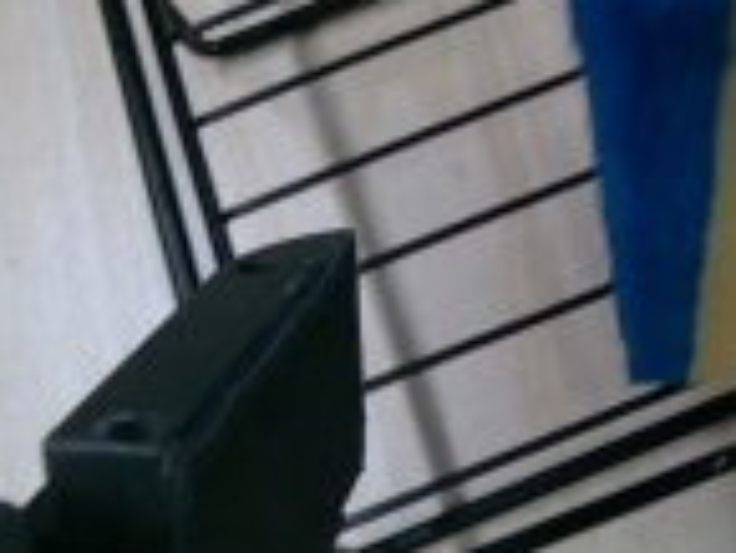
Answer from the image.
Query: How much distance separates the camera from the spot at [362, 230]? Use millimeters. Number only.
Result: 214
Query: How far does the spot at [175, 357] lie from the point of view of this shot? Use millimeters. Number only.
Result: 81
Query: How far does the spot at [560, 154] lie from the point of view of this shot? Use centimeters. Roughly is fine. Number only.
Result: 21
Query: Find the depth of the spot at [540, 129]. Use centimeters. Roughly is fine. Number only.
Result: 21
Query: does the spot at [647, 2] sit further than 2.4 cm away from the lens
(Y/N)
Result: Y
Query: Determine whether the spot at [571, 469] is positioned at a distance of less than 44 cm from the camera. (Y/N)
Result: Y
